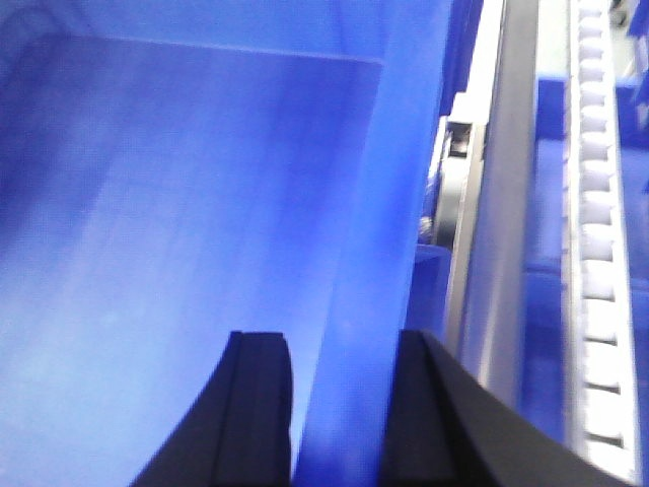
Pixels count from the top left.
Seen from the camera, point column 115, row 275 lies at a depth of 28.6 centimetres.
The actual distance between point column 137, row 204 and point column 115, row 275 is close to 4.4 centimetres.
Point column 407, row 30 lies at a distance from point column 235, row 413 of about 15.4 centimetres.
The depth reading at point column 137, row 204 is 29.9 centimetres.
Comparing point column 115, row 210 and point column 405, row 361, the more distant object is point column 115, row 210.
